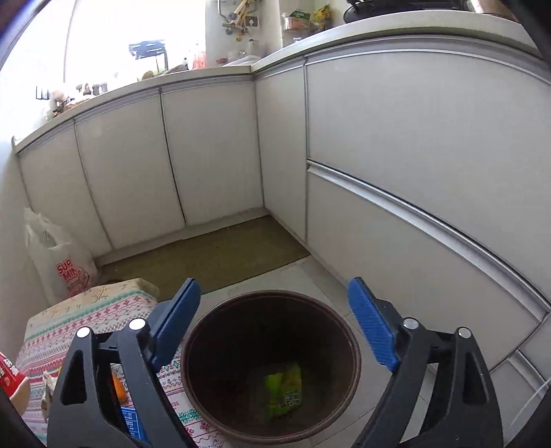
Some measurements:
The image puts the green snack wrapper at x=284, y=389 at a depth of 0.374 m.
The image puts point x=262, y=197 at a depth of 1.076 m.
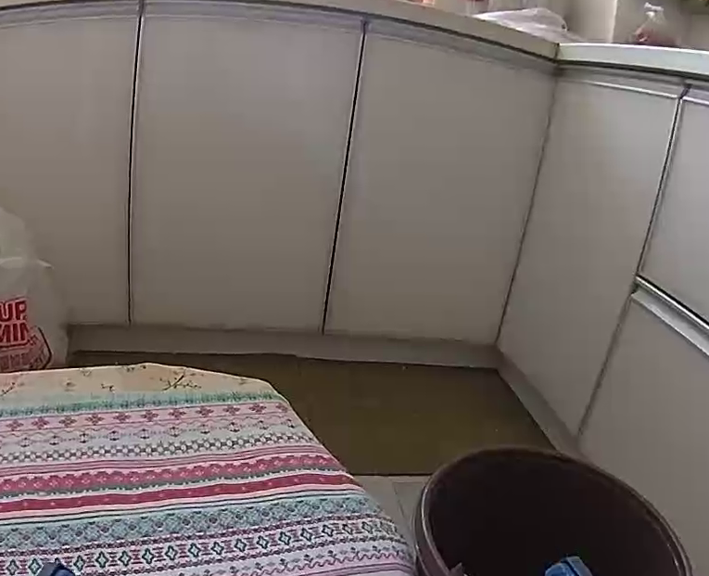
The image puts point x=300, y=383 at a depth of 1.156 m.
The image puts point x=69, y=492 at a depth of 0.417 m.
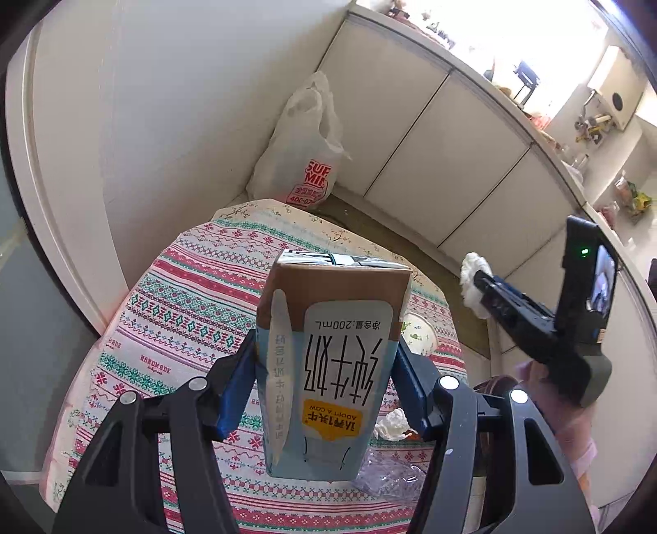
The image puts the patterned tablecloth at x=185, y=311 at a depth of 0.290 m.
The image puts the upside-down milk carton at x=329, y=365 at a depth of 0.097 m.
